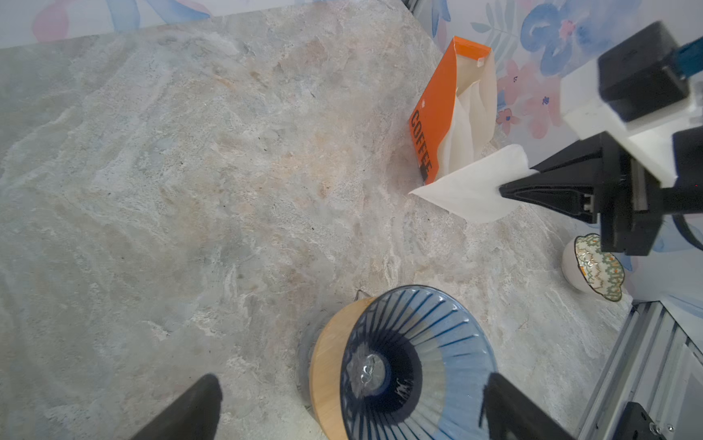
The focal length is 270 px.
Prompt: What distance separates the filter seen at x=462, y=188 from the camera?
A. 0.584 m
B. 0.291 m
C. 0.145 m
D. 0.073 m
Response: B

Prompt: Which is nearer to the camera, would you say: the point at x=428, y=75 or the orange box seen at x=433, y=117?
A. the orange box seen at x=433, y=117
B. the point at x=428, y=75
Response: A

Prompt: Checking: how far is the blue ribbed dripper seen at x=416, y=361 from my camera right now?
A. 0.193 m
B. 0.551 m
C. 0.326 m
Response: A

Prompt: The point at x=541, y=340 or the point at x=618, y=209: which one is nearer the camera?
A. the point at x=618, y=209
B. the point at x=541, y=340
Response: A

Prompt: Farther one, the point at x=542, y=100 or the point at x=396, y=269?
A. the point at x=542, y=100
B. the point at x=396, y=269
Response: A

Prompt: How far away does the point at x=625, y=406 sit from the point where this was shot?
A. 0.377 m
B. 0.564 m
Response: A

